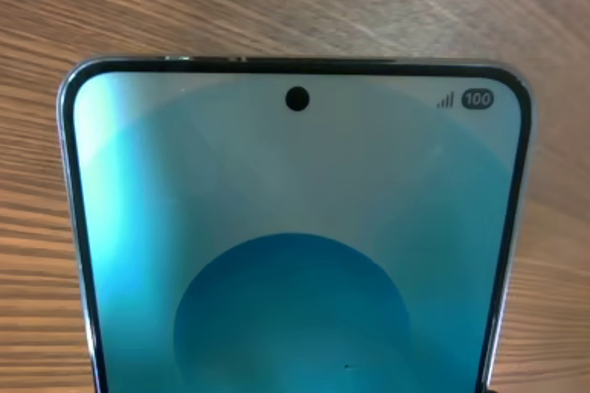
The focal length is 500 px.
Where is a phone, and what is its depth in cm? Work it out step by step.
Pixel: (295, 185)
Edges: (83, 287), (503, 287)
Span in the image = 503 - 83 = 420 px
Actual span ≈ 6.8 cm
Distance = focal length × actual span / span in the image = 500 × 6.8 / 420 = 8.1 cm
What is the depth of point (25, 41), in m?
0.11
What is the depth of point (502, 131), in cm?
7.2
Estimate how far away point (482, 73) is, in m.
0.07
